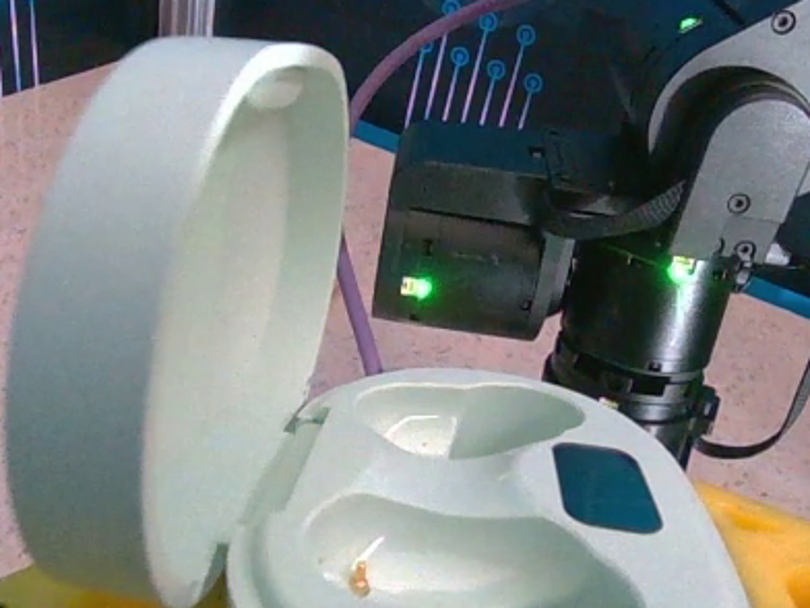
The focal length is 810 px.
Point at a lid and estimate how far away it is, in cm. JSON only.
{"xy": [168, 276], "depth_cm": 5.0}
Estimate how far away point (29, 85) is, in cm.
68.8
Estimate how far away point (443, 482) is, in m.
0.07
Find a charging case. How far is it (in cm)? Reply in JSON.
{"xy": [447, 546], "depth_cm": 6.8}
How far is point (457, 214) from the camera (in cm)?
26.3
